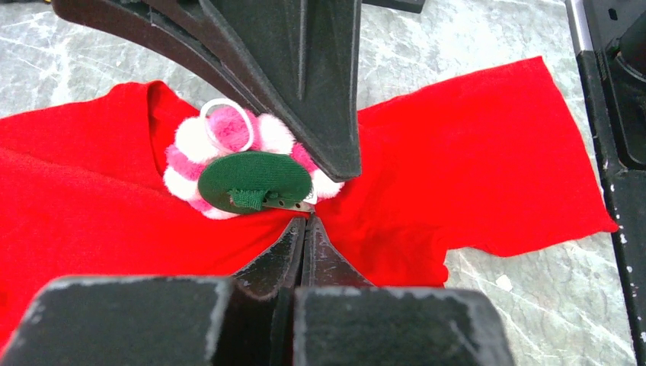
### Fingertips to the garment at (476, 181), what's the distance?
155 millimeters

